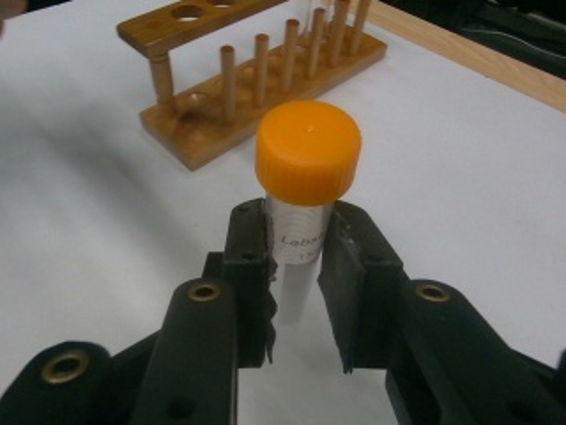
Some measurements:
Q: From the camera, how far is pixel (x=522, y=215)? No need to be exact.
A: 274 millimeters
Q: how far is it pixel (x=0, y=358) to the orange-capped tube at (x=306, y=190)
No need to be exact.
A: 209 millimeters
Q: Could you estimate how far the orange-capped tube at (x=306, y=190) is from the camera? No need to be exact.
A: 63 millimeters
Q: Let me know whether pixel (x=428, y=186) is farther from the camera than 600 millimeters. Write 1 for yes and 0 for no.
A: 0
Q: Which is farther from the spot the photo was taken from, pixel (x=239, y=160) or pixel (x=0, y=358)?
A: pixel (x=239, y=160)
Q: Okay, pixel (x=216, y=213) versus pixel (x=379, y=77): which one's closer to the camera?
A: pixel (x=216, y=213)
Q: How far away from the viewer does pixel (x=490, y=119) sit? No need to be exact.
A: 340 millimeters
